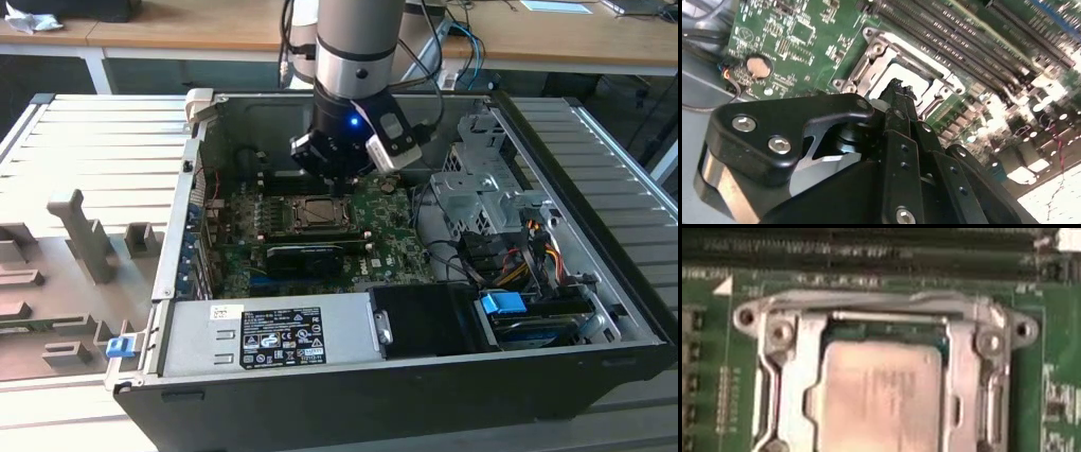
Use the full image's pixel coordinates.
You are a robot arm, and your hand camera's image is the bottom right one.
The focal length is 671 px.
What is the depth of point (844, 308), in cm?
22.6
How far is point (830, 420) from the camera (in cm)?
21.6
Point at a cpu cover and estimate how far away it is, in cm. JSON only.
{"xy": [788, 395], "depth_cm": 21.9}
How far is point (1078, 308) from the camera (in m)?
0.228
